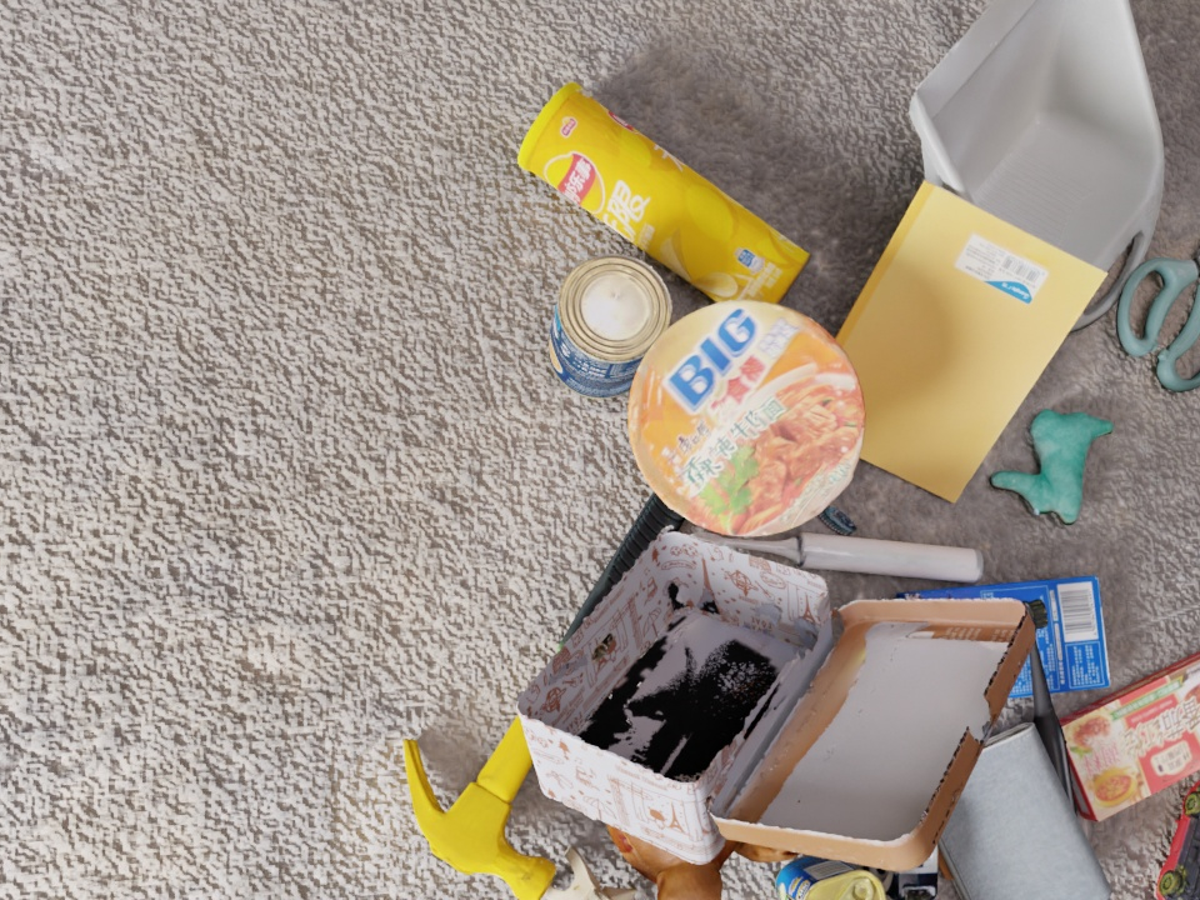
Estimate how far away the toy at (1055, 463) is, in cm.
88.9
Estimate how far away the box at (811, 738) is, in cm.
66.2
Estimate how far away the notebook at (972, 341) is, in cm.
82.2
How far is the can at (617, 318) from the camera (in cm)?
78.4
